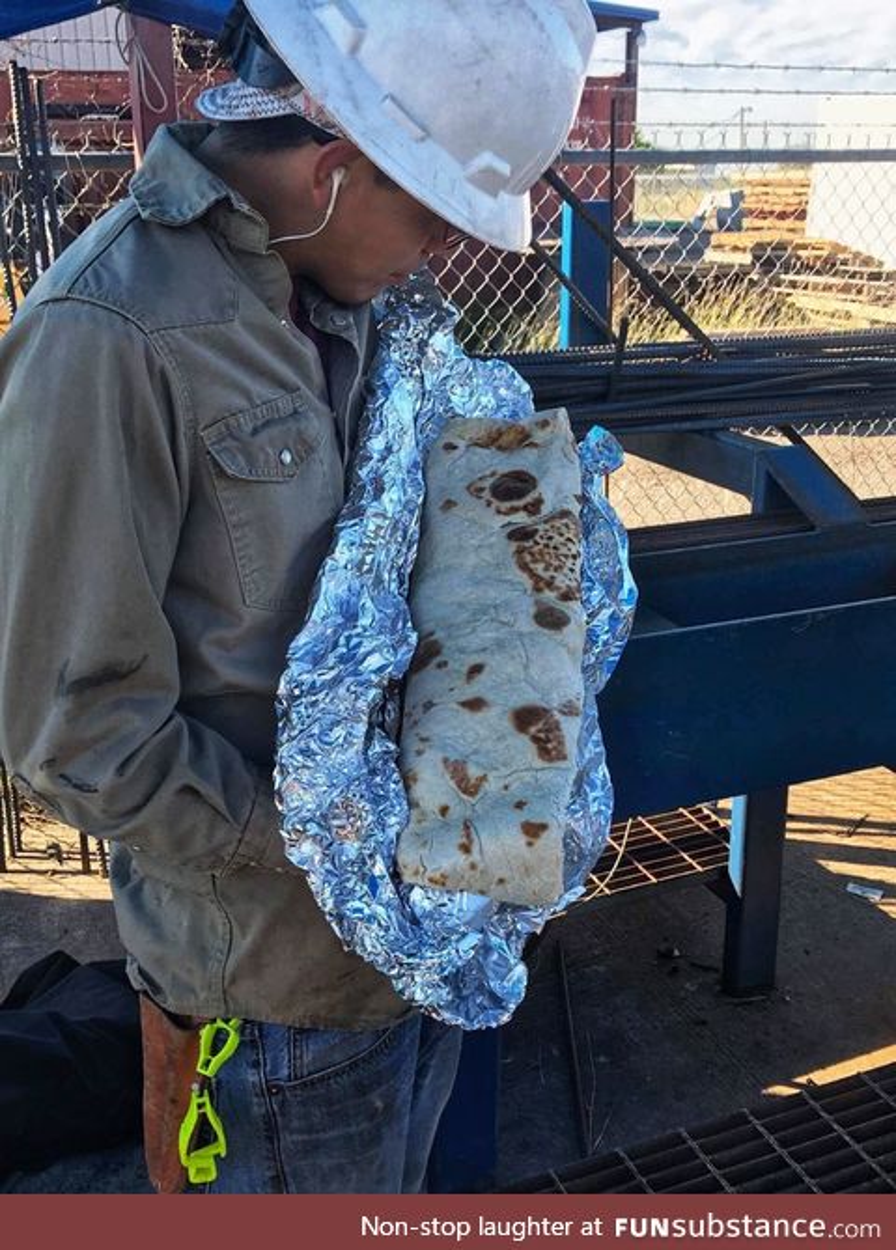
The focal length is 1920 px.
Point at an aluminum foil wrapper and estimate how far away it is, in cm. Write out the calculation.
Location: (376, 661)
Endpoints: (415, 1002), (432, 280)
Size in the image = √((432 − 415)² + (1002 − 280)²) = 722 px
Actual size ≈ 60.7 cm
Depth = focal length × actual size / size in the image = 1920 × 60.7 / 722 = 161.4 cm
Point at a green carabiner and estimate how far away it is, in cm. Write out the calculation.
Location: (202, 1105)
Endpoints: (195, 1183), (219, 1019)
Size in the image = √((219 − 195)² + (1183 − 1019)²) = 166 px
Actual size ≈ 14.4 cm
Depth = focal length × actual size / size in the image = 1920 × 14.4 / 166 = 166.6 cm
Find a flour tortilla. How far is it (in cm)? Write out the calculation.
Location: (495, 663)
Endpoints: (484, 890), (506, 424)
Size in the image = √((506 − 484)² + (890 − 424)²) = 467 px
Actual size ≈ 39.8 cm
Depth = focal length × actual size / size in the image = 1920 × 39.8 / 467 = 163.6 cm
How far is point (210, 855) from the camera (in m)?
1.576
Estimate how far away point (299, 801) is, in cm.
156.4
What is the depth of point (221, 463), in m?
1.511
